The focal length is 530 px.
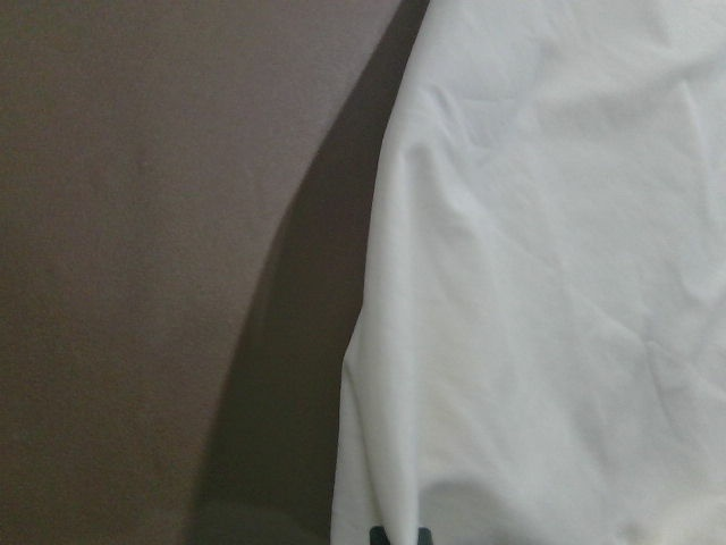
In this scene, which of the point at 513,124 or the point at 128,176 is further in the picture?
the point at 513,124

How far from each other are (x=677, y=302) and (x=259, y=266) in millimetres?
243

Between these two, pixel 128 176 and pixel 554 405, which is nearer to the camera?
pixel 128 176

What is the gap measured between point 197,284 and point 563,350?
0.165 metres

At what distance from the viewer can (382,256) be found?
0.581 ft

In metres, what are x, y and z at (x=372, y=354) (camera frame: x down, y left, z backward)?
(0.025, -0.003, -0.164)

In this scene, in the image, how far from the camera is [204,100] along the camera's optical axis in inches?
6.88

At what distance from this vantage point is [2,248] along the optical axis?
14.3cm

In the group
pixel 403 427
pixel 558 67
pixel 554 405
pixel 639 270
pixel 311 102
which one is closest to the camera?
pixel 403 427

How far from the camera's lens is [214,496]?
0.165 m

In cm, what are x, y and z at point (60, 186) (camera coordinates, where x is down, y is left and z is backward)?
(-2.6, 8.7, -15.1)

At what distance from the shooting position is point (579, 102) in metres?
0.263

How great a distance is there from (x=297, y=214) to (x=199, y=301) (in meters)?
0.046

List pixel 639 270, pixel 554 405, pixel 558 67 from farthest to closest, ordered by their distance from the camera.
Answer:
pixel 639 270 > pixel 558 67 > pixel 554 405

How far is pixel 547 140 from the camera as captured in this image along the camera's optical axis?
24.9 centimetres

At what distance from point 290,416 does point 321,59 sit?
0.427 feet

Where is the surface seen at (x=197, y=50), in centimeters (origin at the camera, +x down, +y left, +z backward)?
(-7.5, 5.5, -17.5)

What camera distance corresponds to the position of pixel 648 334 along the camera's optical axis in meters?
0.280

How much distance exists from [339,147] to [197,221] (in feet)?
0.200

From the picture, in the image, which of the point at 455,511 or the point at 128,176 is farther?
the point at 455,511

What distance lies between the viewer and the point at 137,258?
160 mm

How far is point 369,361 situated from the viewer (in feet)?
0.534

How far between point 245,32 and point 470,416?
6.38 inches
